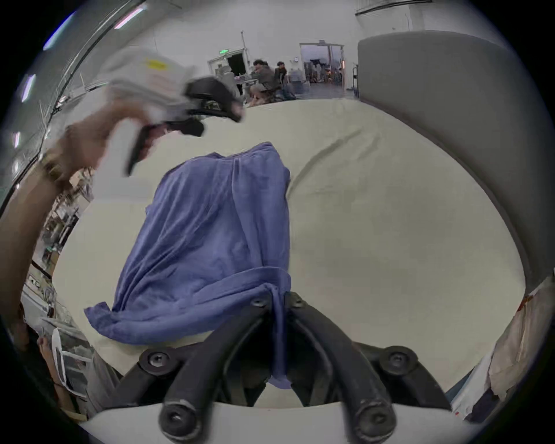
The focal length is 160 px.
Of the spot at x=335, y=104 and the spot at x=308, y=162, the lower depth value goes to the spot at x=308, y=162.
Of the spot at x=363, y=111 and the spot at x=394, y=264, the lower depth value goes to the spot at x=394, y=264.
Of the spot at x=138, y=192 and the spot at x=297, y=246, the lower depth value goes to the spot at x=297, y=246.
The distance from the spot at x=394, y=264 to the spot at x=297, y=246 is 13.7 cm.
The spot at x=273, y=143 is at a depth of 45.8 cm.
A string stretched from the spot at x=273, y=143 to the spot at x=363, y=111 would measure 60.3 cm.
